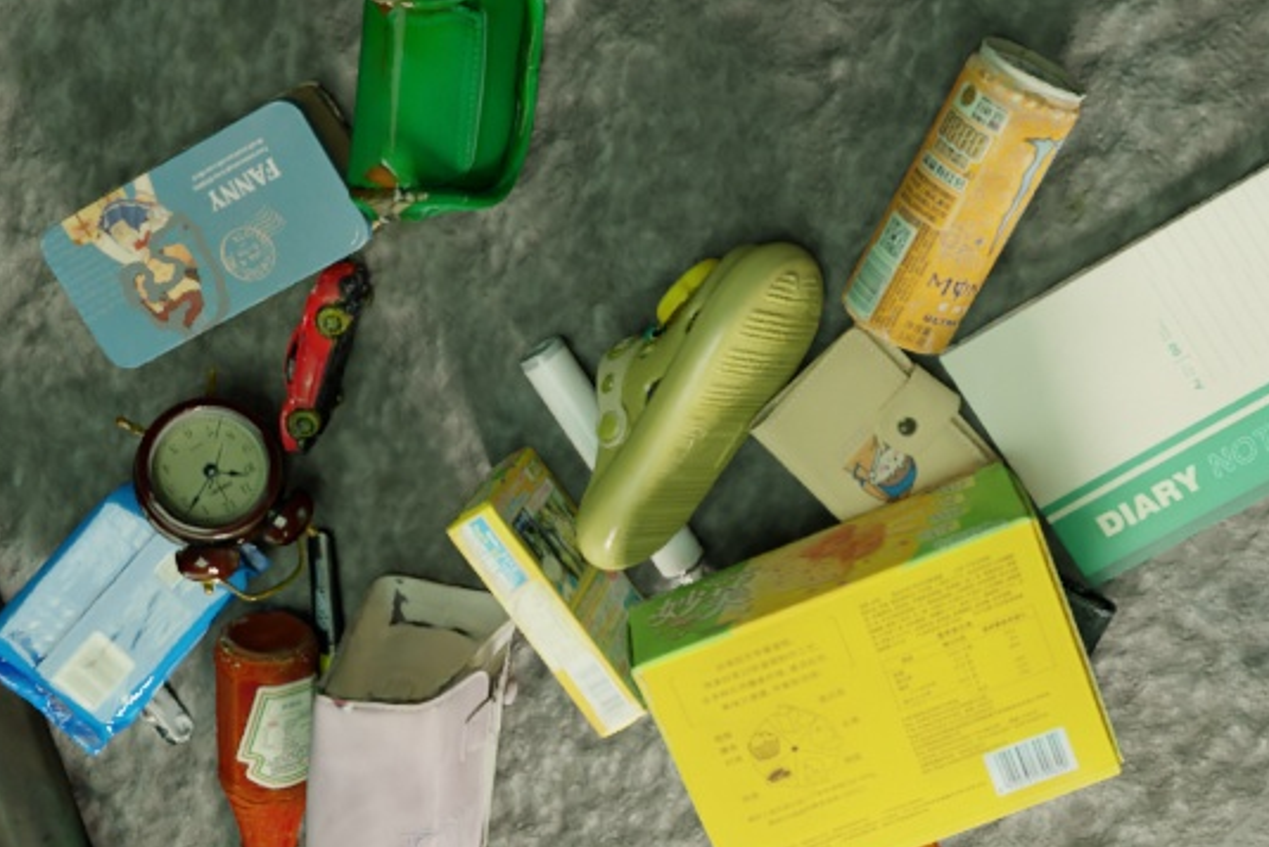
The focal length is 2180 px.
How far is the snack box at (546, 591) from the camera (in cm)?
114.6
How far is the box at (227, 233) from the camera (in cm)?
111.9
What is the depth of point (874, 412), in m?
1.083
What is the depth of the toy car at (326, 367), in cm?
114.4
